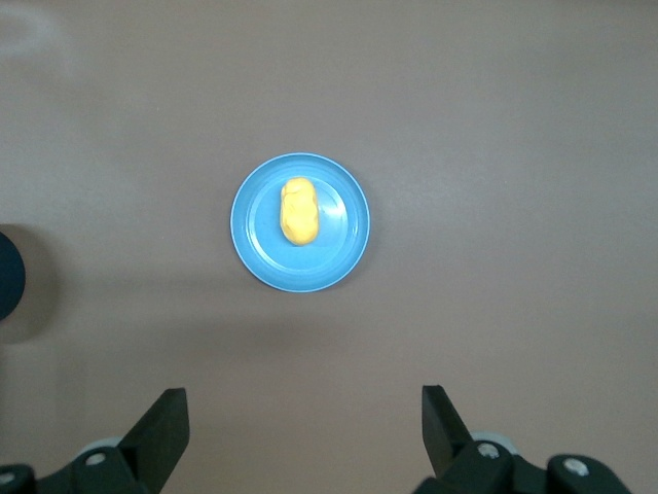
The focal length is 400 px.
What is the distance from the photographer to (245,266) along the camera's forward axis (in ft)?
1.931

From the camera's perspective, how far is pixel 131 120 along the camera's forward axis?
579 millimetres

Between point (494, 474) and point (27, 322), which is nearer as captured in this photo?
point (494, 474)

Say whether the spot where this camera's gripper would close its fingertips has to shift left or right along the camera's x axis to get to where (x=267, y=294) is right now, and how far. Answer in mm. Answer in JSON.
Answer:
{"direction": "left", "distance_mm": 84}

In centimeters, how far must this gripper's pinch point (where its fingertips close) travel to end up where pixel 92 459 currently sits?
8.1

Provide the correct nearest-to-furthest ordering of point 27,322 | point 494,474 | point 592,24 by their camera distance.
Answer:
point 494,474, point 592,24, point 27,322

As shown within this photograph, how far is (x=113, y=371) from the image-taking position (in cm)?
59.8

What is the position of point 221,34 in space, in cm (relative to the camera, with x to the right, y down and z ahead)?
(-15.9, -30.9, 57.1)

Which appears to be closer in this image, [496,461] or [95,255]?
[496,461]

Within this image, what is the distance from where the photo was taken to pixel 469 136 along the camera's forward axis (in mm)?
574

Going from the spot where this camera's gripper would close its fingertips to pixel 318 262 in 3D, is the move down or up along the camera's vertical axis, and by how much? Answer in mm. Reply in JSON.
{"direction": "up", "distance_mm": 39}

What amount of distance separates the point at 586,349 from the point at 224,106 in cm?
64.3

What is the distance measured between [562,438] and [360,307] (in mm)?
364

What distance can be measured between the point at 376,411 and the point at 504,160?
0.415 meters

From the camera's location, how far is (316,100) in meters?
0.575

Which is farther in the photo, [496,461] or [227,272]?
[227,272]

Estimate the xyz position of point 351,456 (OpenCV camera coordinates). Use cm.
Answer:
(3.0, 31.4, 59.8)

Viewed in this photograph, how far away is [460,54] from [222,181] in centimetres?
39.0

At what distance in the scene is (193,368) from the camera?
0.595 meters

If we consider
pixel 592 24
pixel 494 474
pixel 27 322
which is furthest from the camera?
pixel 27 322

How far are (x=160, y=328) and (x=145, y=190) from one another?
20.6 cm

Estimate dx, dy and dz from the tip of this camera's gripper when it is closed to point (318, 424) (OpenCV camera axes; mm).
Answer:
(-9, 205, 433)

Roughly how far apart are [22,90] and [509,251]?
0.752 m

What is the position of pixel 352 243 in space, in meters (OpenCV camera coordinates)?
(0.029, -0.007, 0.571)

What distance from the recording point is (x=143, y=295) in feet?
1.945

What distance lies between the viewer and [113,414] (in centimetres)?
60.0

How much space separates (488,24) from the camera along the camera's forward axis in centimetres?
56.4
